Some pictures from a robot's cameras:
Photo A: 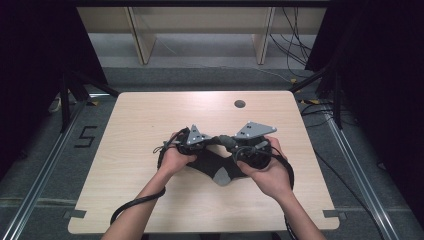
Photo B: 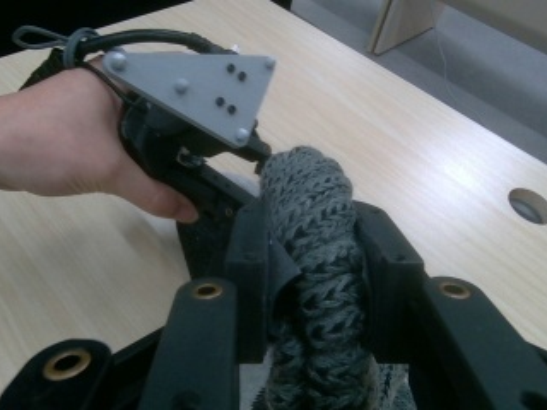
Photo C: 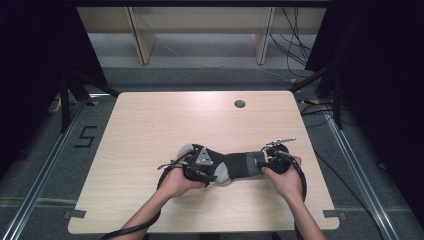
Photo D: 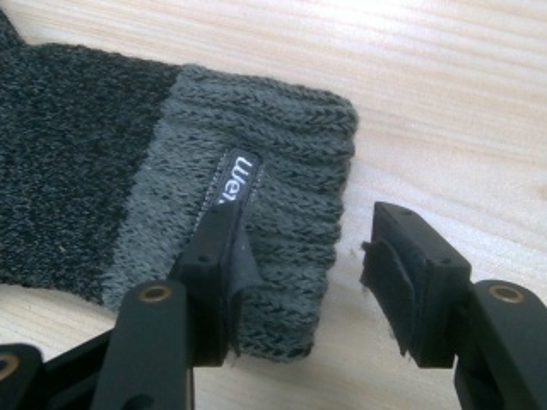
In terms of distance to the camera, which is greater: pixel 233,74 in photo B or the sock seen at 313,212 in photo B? pixel 233,74 in photo B
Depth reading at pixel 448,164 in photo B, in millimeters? 416
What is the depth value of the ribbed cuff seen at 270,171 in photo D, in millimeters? 135
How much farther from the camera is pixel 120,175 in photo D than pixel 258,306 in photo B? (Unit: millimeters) 63
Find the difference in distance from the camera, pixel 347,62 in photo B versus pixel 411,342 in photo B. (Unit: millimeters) 439
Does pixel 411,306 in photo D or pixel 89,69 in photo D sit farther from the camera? pixel 89,69 in photo D
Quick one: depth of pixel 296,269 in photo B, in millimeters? 87
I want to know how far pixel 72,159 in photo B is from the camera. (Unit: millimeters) 193
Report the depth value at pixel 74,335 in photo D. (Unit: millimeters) 144
